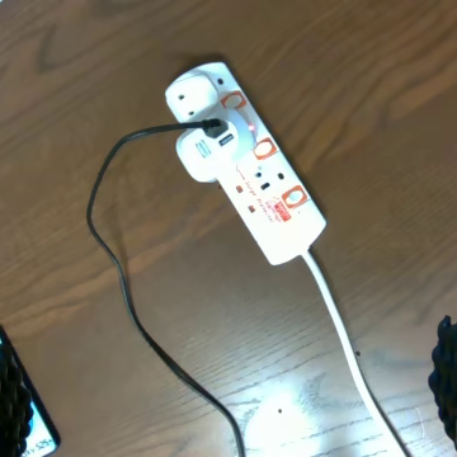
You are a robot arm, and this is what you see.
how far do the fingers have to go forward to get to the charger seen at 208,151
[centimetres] 28.6cm
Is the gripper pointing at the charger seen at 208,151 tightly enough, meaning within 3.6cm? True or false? True
